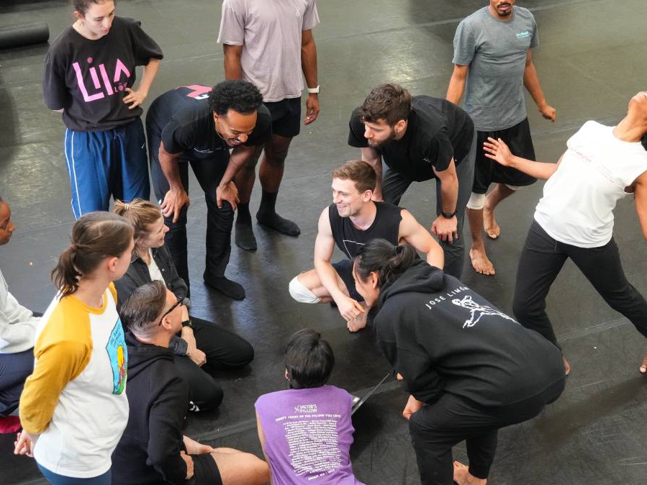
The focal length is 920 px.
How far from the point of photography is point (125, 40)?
428 cm

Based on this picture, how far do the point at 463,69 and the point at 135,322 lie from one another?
7.24ft

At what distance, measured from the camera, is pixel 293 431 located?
3.04 metres

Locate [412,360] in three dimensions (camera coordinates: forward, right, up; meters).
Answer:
(3.03, 0.29, -0.39)

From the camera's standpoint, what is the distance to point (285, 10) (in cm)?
473

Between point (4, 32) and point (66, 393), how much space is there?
17.2 ft

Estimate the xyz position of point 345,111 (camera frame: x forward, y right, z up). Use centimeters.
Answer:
(641, 15, 90)

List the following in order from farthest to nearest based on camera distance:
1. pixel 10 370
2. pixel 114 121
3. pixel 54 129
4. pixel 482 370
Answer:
pixel 54 129 > pixel 114 121 > pixel 10 370 > pixel 482 370

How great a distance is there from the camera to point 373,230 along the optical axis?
13.0 feet

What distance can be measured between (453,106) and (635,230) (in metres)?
1.65

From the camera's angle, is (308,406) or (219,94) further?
(219,94)

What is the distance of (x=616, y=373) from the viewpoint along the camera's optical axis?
167 inches

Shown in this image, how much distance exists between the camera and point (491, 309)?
314 centimetres

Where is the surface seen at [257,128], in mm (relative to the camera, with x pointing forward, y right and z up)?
(4258, -306, 526)

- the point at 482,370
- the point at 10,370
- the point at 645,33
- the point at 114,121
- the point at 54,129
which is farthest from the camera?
the point at 645,33

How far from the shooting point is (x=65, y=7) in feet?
26.0

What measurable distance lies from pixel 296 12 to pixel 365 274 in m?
2.03

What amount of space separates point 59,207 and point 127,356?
7.72 feet

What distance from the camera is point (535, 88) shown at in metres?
4.80

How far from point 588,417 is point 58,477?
231 cm

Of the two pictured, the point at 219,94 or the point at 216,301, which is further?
the point at 216,301

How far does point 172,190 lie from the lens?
13.9 feet

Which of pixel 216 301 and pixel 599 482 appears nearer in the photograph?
pixel 599 482
